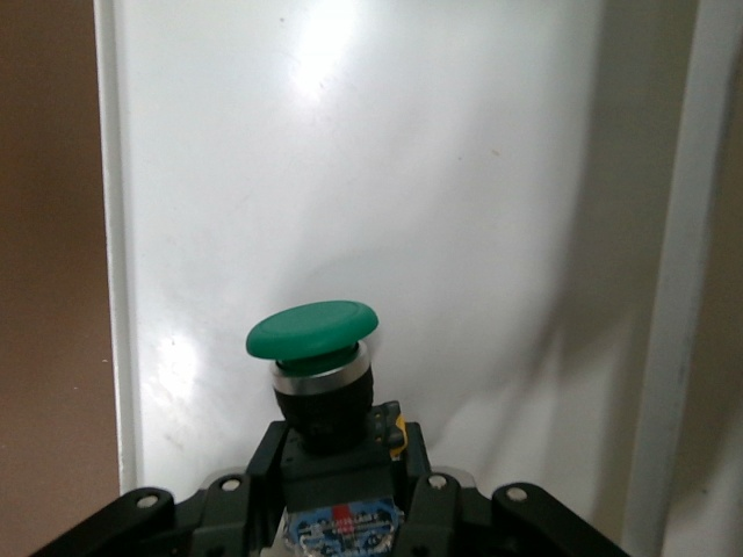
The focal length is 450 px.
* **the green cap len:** 3.8 cm
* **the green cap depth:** 12.7 cm
